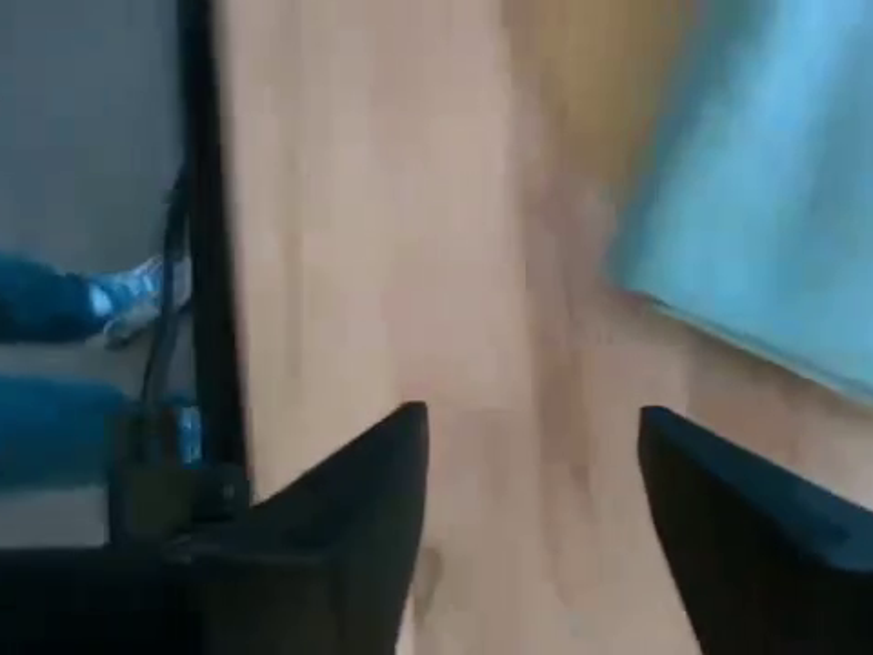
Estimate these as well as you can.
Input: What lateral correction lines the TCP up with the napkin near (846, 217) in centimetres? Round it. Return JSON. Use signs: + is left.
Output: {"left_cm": -9}
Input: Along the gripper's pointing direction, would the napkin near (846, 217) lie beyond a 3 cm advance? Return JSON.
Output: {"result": true}
